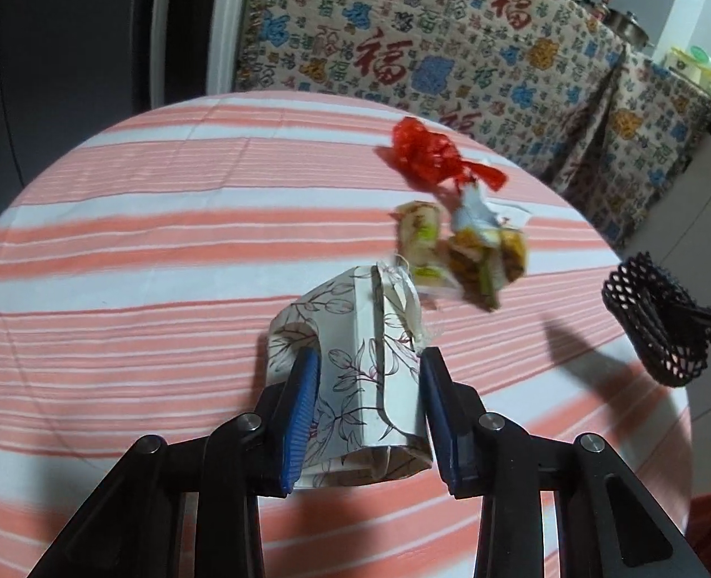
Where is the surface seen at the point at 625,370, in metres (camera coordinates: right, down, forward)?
(0.234, 0.077, 0.230)

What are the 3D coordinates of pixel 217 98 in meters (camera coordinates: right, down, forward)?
(-0.161, -0.215, 0.332)

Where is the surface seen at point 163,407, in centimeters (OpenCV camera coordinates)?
(-9.1, 5.7, 14.0)

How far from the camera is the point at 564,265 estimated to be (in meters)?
0.299

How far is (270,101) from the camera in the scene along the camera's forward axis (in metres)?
0.354

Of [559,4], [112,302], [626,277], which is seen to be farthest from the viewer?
[559,4]

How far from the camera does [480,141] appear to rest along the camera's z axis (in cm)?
79.2

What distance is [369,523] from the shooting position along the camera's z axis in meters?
0.128

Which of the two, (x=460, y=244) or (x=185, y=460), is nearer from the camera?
(x=185, y=460)

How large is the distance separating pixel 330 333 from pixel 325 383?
0.058 feet

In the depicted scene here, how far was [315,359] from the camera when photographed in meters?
0.112

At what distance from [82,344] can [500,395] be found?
0.240 meters

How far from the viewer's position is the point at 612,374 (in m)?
0.223

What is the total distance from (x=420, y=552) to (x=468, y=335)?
5.30 inches

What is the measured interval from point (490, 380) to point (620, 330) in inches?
7.39

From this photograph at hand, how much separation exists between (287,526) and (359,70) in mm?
723

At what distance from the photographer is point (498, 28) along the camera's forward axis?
536 mm

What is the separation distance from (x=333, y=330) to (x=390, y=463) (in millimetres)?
48

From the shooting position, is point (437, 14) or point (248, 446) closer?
point (248, 446)

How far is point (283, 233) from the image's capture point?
0.225 m

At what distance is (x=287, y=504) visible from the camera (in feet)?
0.412

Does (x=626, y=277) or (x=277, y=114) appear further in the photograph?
(x=277, y=114)

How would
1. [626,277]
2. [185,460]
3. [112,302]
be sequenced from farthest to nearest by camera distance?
[626,277], [112,302], [185,460]
